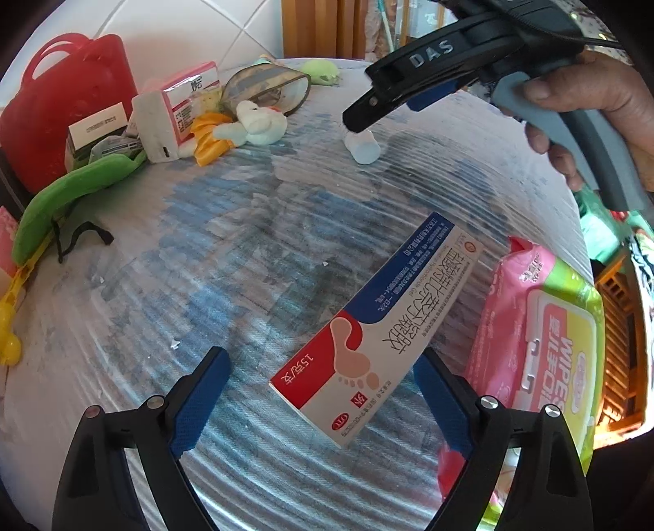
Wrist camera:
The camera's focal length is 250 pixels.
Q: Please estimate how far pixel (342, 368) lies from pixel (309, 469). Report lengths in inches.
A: 2.1 inches
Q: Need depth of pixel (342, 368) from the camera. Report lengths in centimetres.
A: 9.1 centimetres
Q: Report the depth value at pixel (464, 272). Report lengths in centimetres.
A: 11.3 centimetres
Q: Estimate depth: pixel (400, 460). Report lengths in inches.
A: 3.5 inches
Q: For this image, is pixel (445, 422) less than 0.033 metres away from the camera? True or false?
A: False
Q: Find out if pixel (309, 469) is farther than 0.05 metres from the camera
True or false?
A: True
